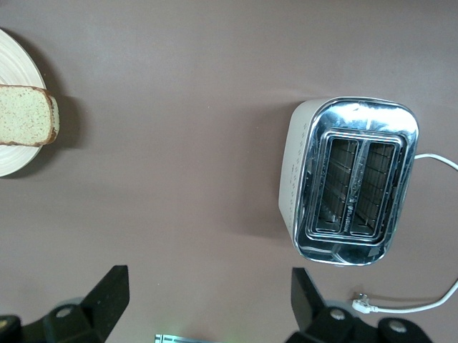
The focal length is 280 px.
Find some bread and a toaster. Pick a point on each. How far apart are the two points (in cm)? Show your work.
Bread: at (29, 111), depth: about 50.5 cm
Toaster: at (351, 148), depth: about 40.8 cm
Difference across the image: about 55.4 cm
Depth difference = 50.5 - 40.8 = 9.7 cm
Distance = sqrt(difference across the image^2 + depth difference^2) = sqrt(55.4^2 + 9.7^2) = 56.2 cm
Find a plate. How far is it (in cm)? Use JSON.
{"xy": [18, 68], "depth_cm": 51.8}
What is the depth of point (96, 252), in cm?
63.5
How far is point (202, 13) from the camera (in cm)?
51.2
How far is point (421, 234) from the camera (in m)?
0.606
